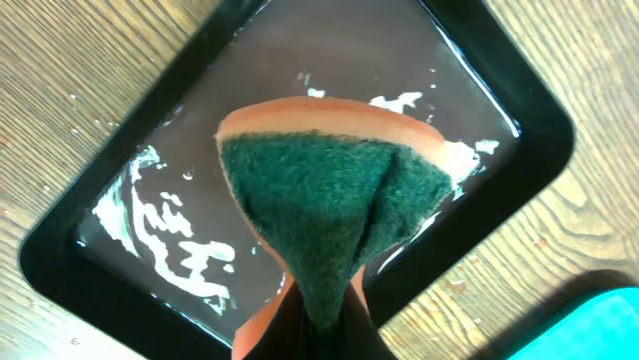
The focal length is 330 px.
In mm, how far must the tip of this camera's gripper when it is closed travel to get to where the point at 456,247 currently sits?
130

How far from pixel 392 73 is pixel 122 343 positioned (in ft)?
0.746

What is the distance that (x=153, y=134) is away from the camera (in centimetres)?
19.2

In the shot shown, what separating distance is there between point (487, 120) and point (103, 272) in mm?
269

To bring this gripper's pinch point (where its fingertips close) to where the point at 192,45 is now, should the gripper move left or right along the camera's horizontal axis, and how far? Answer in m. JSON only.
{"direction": "left", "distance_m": 0.065}

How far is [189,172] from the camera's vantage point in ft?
0.659

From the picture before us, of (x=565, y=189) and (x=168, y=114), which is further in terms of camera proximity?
(x=565, y=189)

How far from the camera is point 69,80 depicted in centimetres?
18.6

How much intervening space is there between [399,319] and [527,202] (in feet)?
0.426

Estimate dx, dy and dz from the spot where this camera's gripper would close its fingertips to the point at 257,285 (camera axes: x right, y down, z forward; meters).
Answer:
(-0.044, 0.040, 0.133)

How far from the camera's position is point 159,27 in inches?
7.12

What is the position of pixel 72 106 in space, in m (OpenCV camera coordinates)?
(-0.147, -0.044, 0.190)

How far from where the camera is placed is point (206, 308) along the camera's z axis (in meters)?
0.230

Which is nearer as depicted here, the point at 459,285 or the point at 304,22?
the point at 304,22

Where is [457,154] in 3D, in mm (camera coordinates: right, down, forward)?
(88, -17, 208)

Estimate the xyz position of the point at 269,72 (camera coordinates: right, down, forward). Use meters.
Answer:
(-0.030, -0.063, 0.187)

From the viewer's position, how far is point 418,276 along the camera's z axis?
0.665ft

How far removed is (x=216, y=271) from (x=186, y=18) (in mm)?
159

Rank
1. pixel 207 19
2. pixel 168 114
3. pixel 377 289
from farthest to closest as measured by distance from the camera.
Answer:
pixel 377 289
pixel 168 114
pixel 207 19

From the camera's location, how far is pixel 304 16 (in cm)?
17.9

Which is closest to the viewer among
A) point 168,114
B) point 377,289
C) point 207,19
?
point 207,19

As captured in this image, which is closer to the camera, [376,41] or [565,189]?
[376,41]

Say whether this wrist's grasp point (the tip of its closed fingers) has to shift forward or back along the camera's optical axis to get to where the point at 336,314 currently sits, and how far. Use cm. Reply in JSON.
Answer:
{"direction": "back", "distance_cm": 2.4}

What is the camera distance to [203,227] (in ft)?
0.697

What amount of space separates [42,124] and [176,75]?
0.095m

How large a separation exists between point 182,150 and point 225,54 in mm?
62

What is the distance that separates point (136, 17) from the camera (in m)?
0.179
